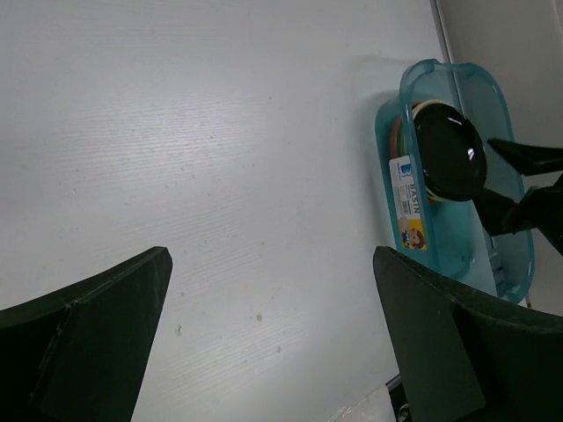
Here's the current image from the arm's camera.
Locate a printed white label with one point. [409, 203]
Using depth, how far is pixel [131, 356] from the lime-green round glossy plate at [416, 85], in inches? I don't see a lime-green round glossy plate.
